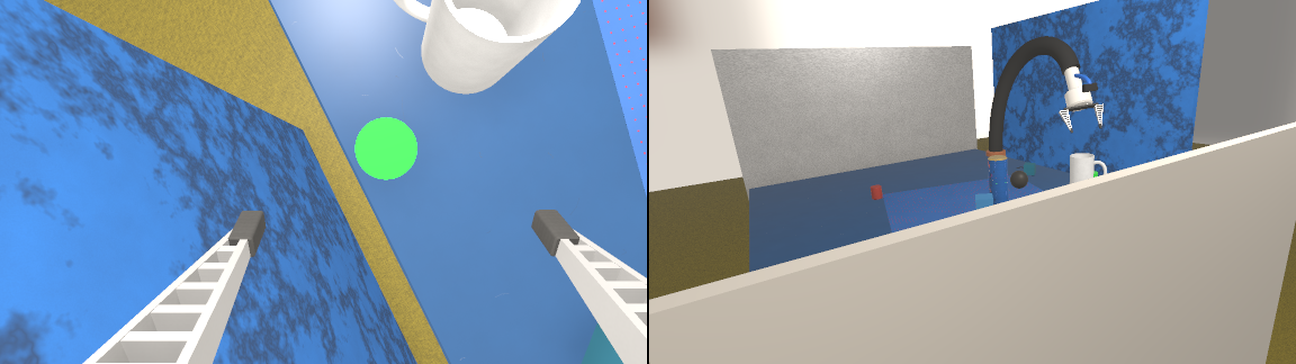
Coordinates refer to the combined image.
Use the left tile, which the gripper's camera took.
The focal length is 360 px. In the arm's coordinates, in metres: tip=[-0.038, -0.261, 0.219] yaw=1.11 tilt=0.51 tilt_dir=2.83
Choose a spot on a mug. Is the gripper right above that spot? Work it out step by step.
Mug: at (491, 8)
Spot straight below the gripper: (395, 192)
Gap right in the picture: about 0.072 m
Gap up in the picture: about 0.135 m
Picture right, in the arm's axes = (cos(yaw), sin(yaw)) = (cos(1.11), sin(1.11)) = (0.445, 0.896)
Picture up, in the arm's axes = (-sin(yaw), cos(yaw)) = (-0.896, 0.445)
Move = gap right * picture right + gap up * picture up = 0.072 * (0.445, 0.896) + 0.135 * (-0.896, 0.445) = (-0.089, 0.125) m
Goal = tip + move = (-0.038, -0.261) + (-0.089, 0.125) = (-0.127, -0.136) m
Distance to move = sqrt((-0.089)^2 + 0.125^2) = 0.153 m
Lined up (within 0.02 m)? 0.153 >= 0.02, so no
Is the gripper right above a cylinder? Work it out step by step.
Cylinder: at (386, 148)
Spot straight below the gripper: (395, 192)
Gap right in the picture: about -0.005 m
Gap up in the picture: about 0.032 m
Picture right, in the arm's axes = (cos(yaw), sin(yaw)) = (cos(1.11), sin(1.11)) = (0.445, 0.896)
Picture up, in the arm's axes = (-sin(yaw), cos(yaw)) = (-0.896, 0.445)
Move = gap right * picture right + gap up * picture up = -0.005 * (0.445, 0.896) + 0.032 * (-0.896, 0.445) = (-0.031, 0.010) m
Goal = tip + move = (-0.038, -0.261) + (-0.031, 0.010) = (-0.069, -0.251) m
Distance to move = sqrt((-0.031)^2 + 0.010^2) = 0.033 m
Lined up (within 0.02 m)? 0.033 >= 0.02, so no
